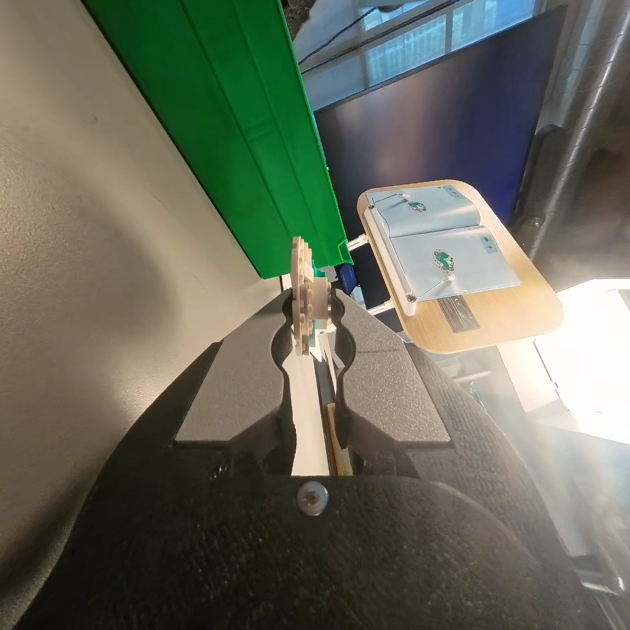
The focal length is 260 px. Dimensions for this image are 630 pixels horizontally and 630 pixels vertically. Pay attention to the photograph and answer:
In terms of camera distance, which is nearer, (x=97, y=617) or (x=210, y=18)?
(x=97, y=617)

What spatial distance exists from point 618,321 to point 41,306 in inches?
20.56

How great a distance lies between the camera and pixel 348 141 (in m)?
1.194

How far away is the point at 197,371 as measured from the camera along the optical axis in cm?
8.4

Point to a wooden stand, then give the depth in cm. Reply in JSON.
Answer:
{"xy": [477, 307], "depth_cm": 37.9}

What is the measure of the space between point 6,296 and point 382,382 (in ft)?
0.367

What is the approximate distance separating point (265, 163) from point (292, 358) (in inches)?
8.28

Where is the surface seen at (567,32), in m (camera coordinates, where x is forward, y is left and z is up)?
(1.816, -1.737, 1.942)

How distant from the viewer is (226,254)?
0.229 m

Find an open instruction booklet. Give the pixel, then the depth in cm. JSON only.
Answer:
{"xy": [443, 245], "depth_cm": 42.8}

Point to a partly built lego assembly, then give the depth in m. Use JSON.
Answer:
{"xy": [303, 289], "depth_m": 0.120}

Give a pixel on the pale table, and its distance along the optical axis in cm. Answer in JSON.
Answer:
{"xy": [68, 239], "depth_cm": 9.8}

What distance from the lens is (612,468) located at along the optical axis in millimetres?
2934

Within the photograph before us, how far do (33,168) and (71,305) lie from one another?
0.167 feet

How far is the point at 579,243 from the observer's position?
2634 millimetres

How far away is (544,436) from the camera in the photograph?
3.698 m

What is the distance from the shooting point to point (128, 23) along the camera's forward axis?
15.1 centimetres

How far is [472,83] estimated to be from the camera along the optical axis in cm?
108.2

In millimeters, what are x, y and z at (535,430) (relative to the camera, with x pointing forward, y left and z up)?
(3837, -3199, -1679)

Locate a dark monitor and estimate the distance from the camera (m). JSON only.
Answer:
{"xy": [426, 136], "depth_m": 1.209}

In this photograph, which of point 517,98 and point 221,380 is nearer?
point 221,380

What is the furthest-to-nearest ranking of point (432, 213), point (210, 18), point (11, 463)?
1. point (432, 213)
2. point (210, 18)
3. point (11, 463)
